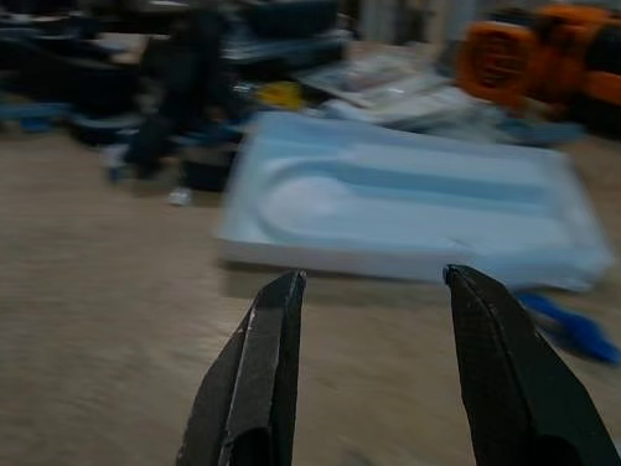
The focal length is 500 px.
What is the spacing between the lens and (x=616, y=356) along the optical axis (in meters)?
0.202

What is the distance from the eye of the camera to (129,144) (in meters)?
0.325

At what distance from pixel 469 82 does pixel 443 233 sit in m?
0.236

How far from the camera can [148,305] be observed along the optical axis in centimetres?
22.9

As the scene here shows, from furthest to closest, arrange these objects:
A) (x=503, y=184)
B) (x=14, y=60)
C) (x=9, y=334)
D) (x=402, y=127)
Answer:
1. (x=14, y=60)
2. (x=402, y=127)
3. (x=503, y=184)
4. (x=9, y=334)

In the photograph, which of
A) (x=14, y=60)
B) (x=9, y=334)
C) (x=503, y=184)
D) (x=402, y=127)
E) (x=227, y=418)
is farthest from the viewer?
(x=14, y=60)

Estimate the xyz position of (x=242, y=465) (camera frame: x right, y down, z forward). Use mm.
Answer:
(-9, 30, 67)

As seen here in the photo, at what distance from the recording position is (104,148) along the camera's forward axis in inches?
14.50

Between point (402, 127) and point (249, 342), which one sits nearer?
point (249, 342)

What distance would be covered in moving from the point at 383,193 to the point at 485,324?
0.645ft

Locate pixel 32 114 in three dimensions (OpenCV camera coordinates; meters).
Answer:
(-0.207, -0.089, 0.382)

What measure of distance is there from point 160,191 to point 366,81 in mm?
230

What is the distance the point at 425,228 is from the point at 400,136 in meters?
0.070

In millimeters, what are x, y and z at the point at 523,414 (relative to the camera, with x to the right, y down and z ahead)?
(29, 25, 68)

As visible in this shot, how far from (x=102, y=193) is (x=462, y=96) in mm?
274

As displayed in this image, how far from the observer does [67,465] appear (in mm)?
167

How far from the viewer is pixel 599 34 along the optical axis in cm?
39.7

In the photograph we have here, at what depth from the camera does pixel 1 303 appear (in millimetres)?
230

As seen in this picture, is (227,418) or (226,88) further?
(226,88)

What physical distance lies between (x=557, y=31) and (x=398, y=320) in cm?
34.3

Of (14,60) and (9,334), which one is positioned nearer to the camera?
(9,334)

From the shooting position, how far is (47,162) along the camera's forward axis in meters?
0.351

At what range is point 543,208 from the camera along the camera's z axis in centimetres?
26.9
